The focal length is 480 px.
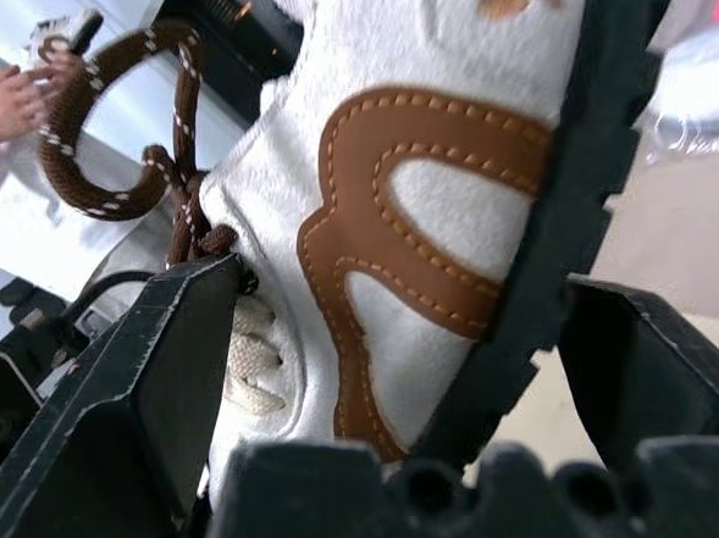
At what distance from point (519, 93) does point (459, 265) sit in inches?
1.12

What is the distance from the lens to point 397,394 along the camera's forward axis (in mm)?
91

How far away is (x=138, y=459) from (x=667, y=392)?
7.2 centimetres

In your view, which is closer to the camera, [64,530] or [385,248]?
[64,530]

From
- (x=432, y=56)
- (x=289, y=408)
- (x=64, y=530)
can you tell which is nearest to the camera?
(x=64, y=530)

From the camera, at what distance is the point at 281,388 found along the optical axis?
0.11 metres

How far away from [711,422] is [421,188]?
0.169ft

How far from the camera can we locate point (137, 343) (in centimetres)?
6.4

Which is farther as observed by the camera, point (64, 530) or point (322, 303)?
point (322, 303)

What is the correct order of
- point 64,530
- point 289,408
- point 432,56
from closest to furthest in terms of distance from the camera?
point 64,530, point 432,56, point 289,408

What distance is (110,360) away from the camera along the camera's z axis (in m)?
0.06

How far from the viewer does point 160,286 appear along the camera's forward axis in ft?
0.25

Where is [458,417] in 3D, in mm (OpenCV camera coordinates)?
(18, 27, 88)

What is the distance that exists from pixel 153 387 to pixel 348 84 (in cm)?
5.9

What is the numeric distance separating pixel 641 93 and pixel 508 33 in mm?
22

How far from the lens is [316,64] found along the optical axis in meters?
0.09

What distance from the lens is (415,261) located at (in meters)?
0.08

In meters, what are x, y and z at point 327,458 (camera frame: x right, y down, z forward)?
(-0.003, 0.020, 0.052)

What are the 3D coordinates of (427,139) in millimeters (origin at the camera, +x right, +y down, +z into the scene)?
(11, -21, 79)

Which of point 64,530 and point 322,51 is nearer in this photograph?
point 64,530

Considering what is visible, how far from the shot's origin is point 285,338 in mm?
105

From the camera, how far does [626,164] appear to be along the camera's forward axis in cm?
7.4
